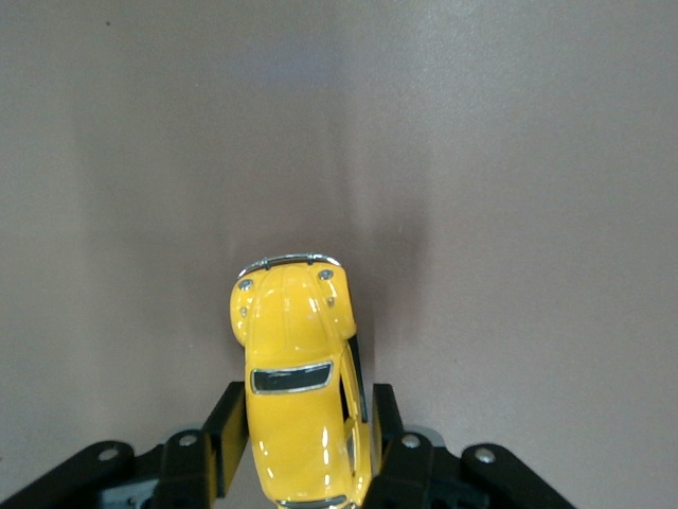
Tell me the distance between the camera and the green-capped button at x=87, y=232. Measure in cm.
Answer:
This image doesn't seem to have a green-capped button in it.
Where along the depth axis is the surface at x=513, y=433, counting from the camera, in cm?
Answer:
~17.5 cm
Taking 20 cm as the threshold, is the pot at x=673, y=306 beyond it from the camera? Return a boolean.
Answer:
I don't see any pot in this image.
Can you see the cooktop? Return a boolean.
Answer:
false
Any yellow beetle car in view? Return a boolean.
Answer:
true
